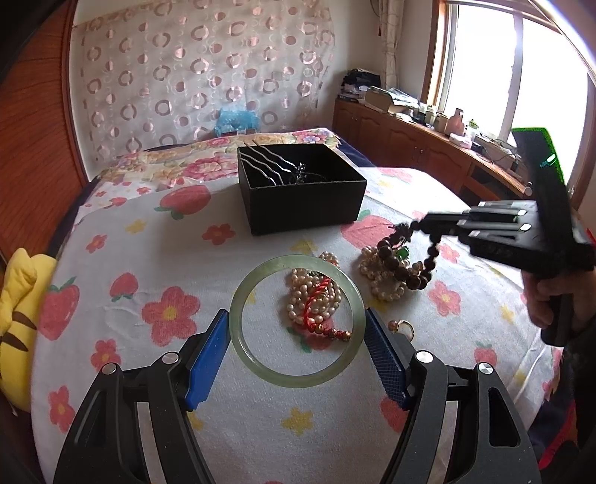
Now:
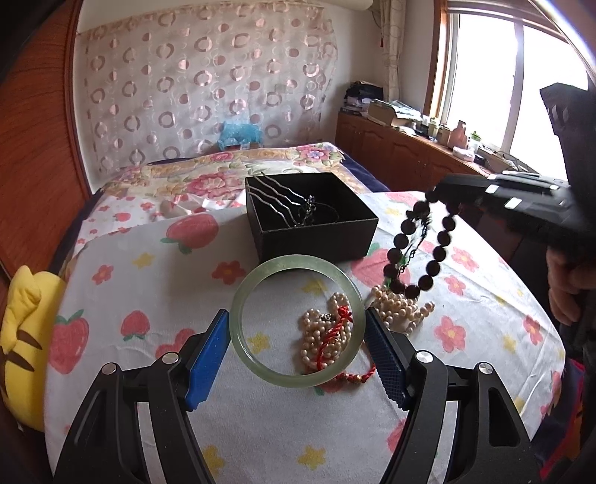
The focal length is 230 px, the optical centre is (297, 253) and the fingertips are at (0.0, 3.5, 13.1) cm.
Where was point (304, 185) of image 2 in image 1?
[296, 154]
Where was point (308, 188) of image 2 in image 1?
[299, 158]
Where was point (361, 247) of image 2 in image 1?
[350, 211]
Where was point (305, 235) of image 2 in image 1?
[294, 193]
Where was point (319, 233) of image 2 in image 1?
[308, 193]
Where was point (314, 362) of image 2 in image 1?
[301, 317]
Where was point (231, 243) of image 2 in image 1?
[222, 209]
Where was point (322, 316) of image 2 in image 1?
[309, 272]
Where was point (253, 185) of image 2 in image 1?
[244, 152]
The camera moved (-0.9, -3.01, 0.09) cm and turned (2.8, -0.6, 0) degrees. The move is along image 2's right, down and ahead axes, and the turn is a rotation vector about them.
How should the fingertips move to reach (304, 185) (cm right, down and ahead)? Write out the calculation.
Same point in image 1: (296, 154)
Lens distortion: too large to triangulate
Depth ≈ 31.5 cm
Right of the camera ≈ 1.0 cm
Down from the camera ≈ -9.6 cm
From the fingertips = (right, down, depth) - fingertips = (1.0, -9.6, 31.5) - (0.0, 3.5, 13.1) = (1.0, -13.1, 18.4) cm
Would the fingertips close on that exact spot? no
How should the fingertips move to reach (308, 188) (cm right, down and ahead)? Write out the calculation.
Same point in image 1: (299, 158)
Lens distortion: too large to triangulate
Depth ≈ 31.9 cm
Right of the camera ≈ 1.5 cm
Down from the camera ≈ -9.2 cm
From the fingertips = (right, down, depth) - fingertips = (1.5, -9.2, 31.9) - (0.0, 3.5, 13.1) = (1.5, -12.7, 18.8) cm
Would the fingertips close on that exact spot? no
